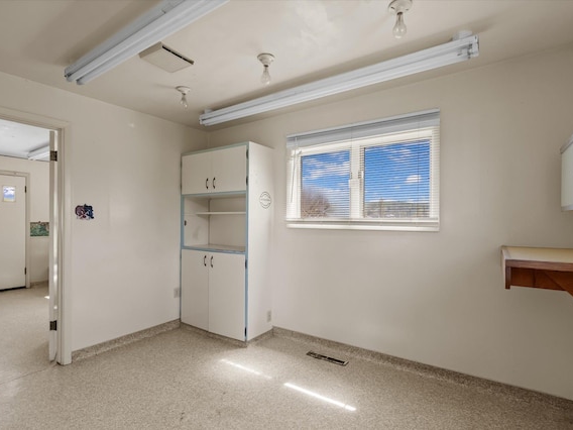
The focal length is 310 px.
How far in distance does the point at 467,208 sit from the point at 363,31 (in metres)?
1.58

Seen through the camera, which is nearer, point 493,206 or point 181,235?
point 493,206

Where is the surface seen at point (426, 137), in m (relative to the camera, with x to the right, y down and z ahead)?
(1.24, -0.68, 2.75)

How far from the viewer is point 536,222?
227 cm

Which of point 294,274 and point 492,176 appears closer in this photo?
point 492,176

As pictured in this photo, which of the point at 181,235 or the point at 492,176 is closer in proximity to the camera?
the point at 492,176

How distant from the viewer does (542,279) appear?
1629mm

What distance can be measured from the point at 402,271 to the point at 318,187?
1228 millimetres

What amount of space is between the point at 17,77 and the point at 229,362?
314cm

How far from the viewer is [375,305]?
2.98 meters

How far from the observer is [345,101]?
3.20m

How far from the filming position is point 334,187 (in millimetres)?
3306

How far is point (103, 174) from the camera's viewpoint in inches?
131

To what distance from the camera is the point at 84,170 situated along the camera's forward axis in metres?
3.19

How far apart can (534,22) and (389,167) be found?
54.8 inches

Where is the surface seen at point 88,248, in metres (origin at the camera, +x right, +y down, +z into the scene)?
(-1.99, 0.34, 3.22)

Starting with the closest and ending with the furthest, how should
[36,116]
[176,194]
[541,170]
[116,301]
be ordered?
[541,170] < [36,116] < [116,301] < [176,194]

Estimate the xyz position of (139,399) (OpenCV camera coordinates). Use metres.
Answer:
(-1.11, 1.40, 2.43)

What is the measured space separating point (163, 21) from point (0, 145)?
556 centimetres

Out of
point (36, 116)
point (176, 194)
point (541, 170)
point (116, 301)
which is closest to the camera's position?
point (541, 170)

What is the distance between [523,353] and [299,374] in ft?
5.79

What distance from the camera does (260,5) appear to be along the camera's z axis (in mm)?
1801

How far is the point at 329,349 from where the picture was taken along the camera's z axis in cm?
326
